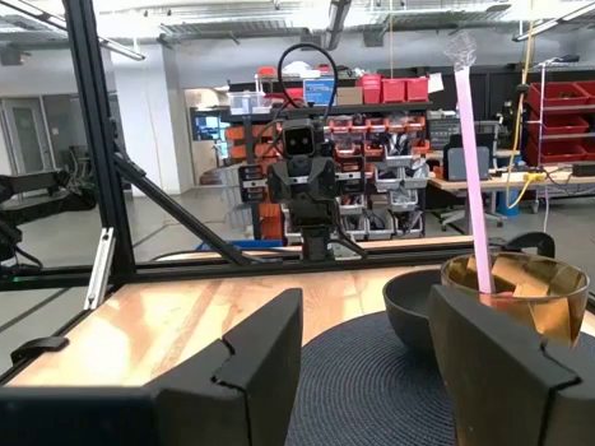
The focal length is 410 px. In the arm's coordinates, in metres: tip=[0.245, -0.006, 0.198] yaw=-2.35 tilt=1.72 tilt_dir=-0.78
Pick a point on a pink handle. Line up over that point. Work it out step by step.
Pink handle: pixel (464, 83)
Going straight down, the gripper lands: below the picture
Gap right in the picture ≈ 0.065 m
Gap up in the picture ≈ 0.119 m
Picture right, in the arm's axes = (cos(yaw), sin(yaw)) = (cos(-2.35), sin(-2.35)) = (-0.703, -0.711)
Picture up, in the arm's axes = (-sin(yaw), cos(yaw)) = (0.711, -0.703)
Move = gap right × picture right + gap up × picture up = 0.065 × (-0.703, -0.711) + 0.119 × (0.711, -0.703) = (0.039, -0.130) m
New position = tip + move = (0.245, -0.006) + (0.039, -0.130) = (0.284, -0.136) m
Length of the move = √(0.039² + (-0.130)²) = 0.136 m
Lined up already (within 0.02 m)? 0.136 ≥ 0.02, so no
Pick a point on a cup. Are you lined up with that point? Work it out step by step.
Cup: pixel (540, 286)
Going straight down, the gripper lands: below the picture
Gap right in the picture ≈ 0.139 m
Gap up in the picture ≈ 0.175 m
Picture right, in the arm's axes = (cos(yaw), sin(yaw)) = (cos(-2.35), sin(-2.35)) = (-0.703, -0.711)
Picture up, in the arm's axes = (-sin(yaw), cos(yaw)) = (0.711, -0.703)
Move = gap right × picture right + gap up × picture up = 0.139 × (-0.703, -0.711) + 0.175 × (0.711, -0.703) = (0.027, -0.222) m
New position = tip + move = (0.245, -0.006) + (0.027, -0.222) = (0.272, -0.228) m
Length of the move = √(0.027² + (-0.222)²) = 0.224 m
Lined up (within 0.02 m)? 0.224 ≥ 0.02, so no
